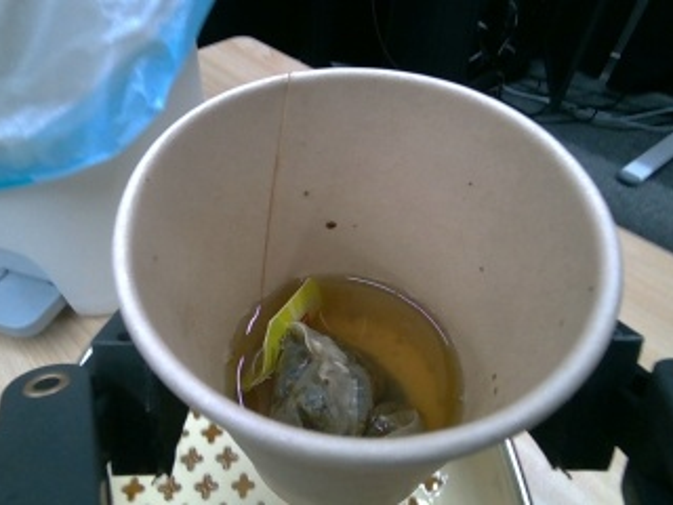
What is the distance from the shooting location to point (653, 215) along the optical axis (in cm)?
141.3

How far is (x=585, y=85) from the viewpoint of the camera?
1.922 meters

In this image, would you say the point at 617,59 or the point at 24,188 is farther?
the point at 617,59

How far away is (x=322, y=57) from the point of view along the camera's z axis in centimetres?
159.7

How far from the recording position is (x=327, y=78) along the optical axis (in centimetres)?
8.9

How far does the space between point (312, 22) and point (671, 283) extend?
1.420m

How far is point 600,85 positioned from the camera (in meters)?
1.916

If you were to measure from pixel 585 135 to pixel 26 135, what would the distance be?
1.862 meters

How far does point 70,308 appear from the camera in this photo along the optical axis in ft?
1.044

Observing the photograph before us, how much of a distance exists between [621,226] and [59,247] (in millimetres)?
1496

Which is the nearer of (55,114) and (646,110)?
(55,114)

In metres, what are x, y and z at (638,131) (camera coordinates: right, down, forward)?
(1.081, -0.436, 1.721)

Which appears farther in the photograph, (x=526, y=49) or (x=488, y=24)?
(x=526, y=49)

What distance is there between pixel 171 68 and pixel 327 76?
0.492ft

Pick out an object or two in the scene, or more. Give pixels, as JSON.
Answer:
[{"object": "cup", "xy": [362, 276]}, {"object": "soaked tea bag", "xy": [320, 379]}]

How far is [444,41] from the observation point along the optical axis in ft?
4.991

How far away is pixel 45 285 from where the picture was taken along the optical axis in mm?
295

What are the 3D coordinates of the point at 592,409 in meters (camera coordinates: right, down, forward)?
(0.040, 0.024, 0.074)
